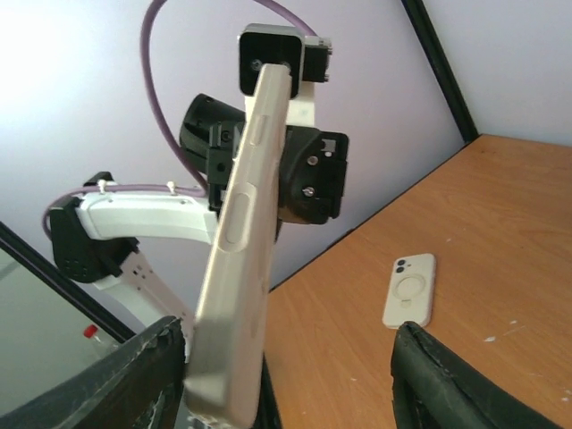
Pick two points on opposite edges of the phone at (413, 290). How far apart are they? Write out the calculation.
Physical span ~ 7.4 cm
Opposite edges: (389, 288), (433, 293)
Span in pixels = sqrt((433 - 389)**2 + (293 - 288)**2) = 44 px
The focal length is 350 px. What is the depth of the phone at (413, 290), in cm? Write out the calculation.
Depth = focal length * physical span / span in pixels = 350 * 7.4 / 44 = 58.9 cm
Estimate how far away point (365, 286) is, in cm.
66.9
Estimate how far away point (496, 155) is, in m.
0.74
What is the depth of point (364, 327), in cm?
59.4
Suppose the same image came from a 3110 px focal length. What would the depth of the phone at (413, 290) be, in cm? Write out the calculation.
Depth = focal length * physical span / span in pixels = 3110 * 7.4 / 44 = 523.0 cm
